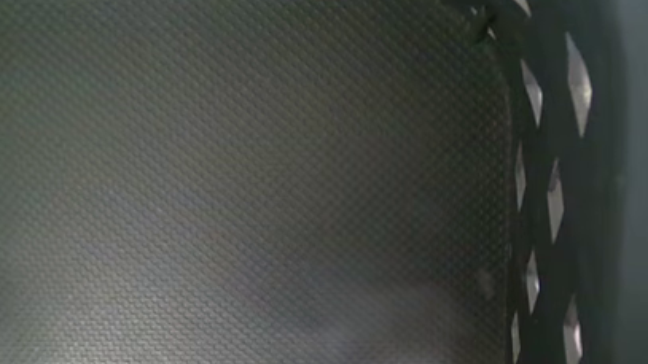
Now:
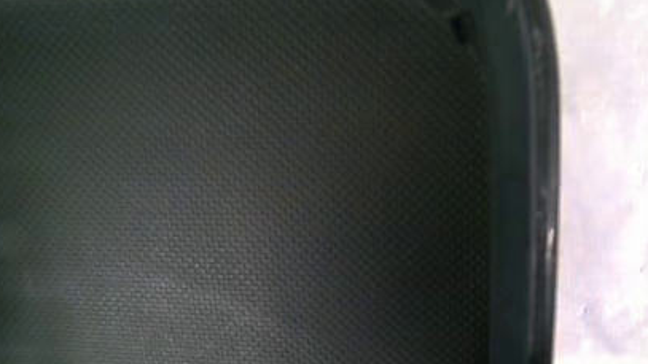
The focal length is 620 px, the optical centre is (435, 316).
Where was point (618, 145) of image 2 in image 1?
out of view
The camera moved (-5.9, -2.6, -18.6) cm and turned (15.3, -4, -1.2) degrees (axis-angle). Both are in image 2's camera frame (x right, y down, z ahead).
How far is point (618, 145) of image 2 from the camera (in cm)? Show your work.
In image 1: out of view, so can't triangulate
Depth ≈ 27.8 cm
